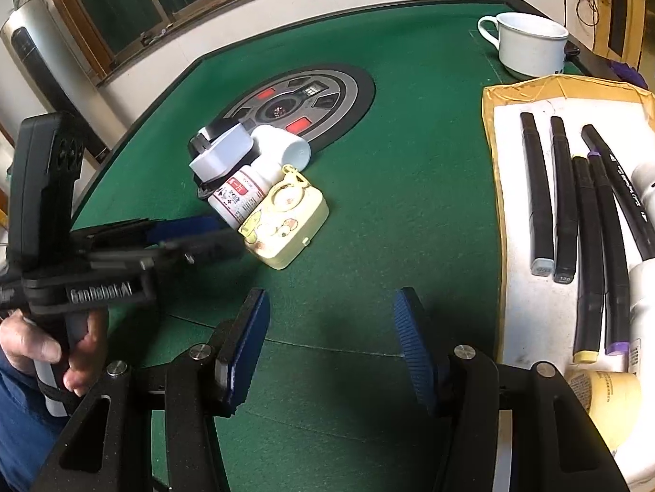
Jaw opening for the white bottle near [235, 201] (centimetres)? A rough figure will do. 3
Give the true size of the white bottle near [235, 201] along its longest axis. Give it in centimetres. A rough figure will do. 6
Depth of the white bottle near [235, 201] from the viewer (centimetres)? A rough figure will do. 22
